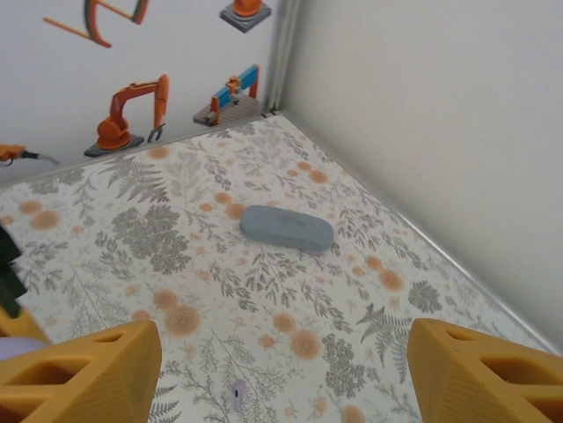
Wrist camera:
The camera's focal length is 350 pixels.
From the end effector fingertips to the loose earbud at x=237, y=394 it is 38 centimetres.
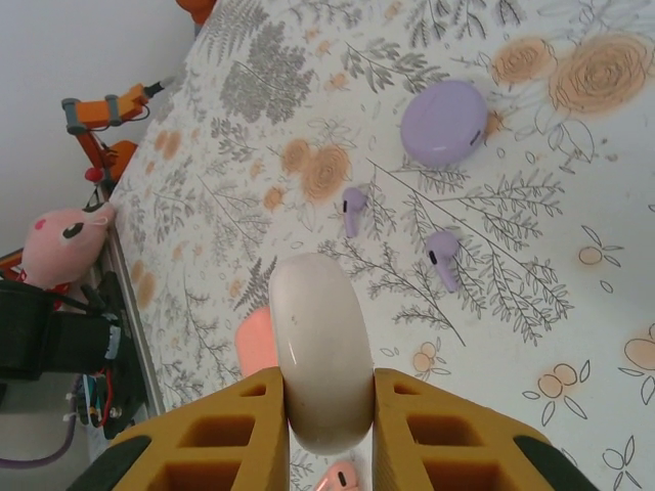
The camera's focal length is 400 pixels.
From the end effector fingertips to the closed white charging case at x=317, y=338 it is 2 centimetres.
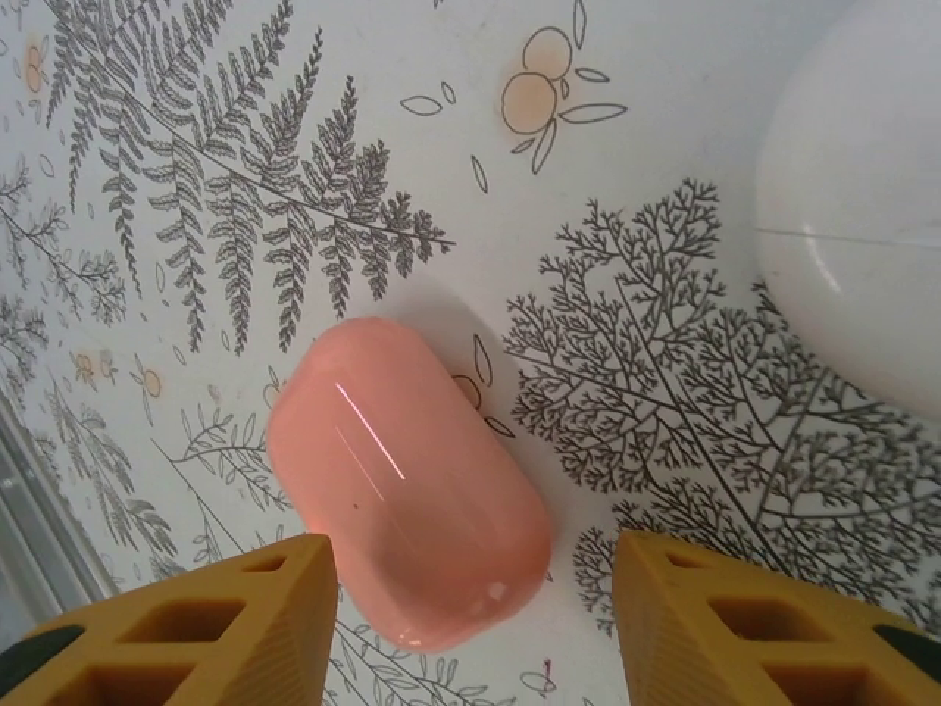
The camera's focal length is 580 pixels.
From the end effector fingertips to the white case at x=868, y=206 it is 7 centimetres.
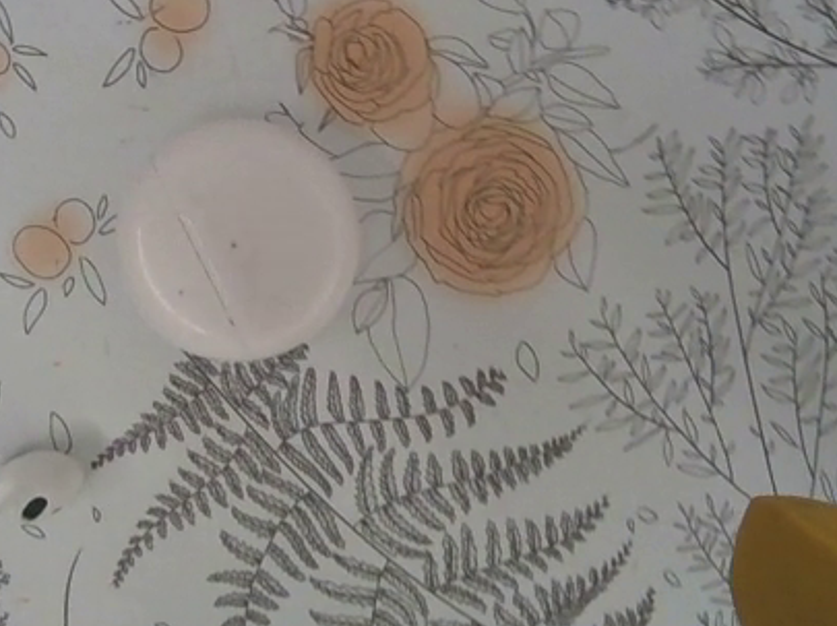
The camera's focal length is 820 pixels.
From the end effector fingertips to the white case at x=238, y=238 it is 9 centimetres.
